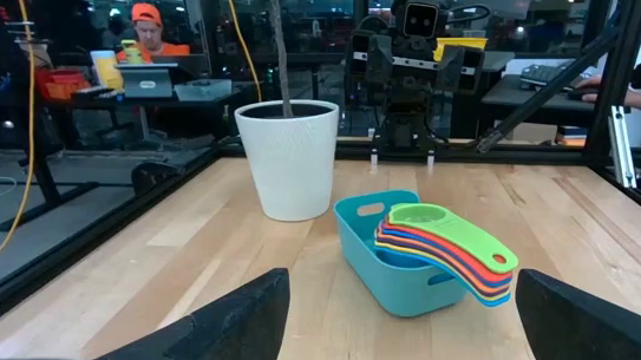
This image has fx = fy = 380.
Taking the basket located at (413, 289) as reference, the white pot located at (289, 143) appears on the left side in the photo.
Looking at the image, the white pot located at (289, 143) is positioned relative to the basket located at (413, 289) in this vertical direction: up.
